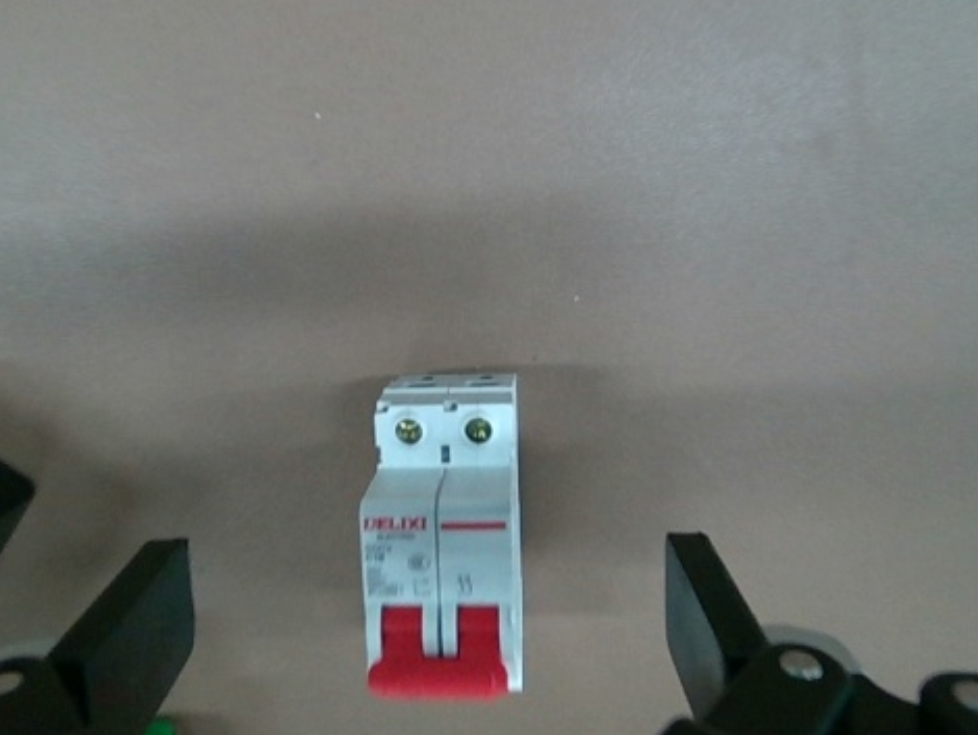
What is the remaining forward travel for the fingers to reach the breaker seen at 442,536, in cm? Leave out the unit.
2.1
